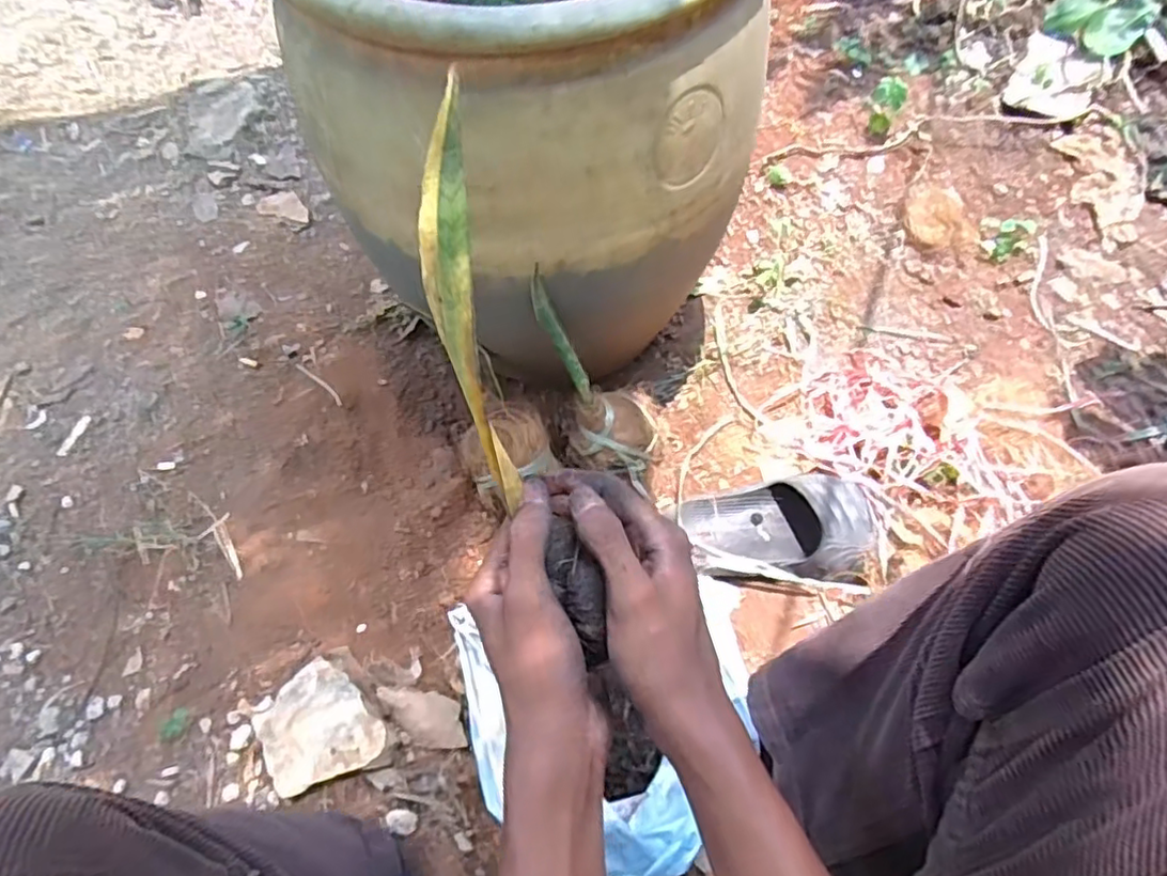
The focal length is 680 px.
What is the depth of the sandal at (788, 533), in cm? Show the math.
Opposite edges: (673, 518), (876, 518)
Physical span ≈ 21.8 cm
Apparent span = 876 − 673 = 203 px
Distance = focal length × physical span ÷ apparent span = 680 × 21.8 ÷ 203 = 73.0 cm
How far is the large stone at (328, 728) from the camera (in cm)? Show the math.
Opposite edges: (276, 793), (380, 717)
Physical span ≈ 12.7 cm
Apparent span = √((380 − 276)² + (793 − 717)²) = 129 px
Distance = focal length × physical span ÷ apparent span = 680 × 12.7 ÷ 129 = 66.9 cm
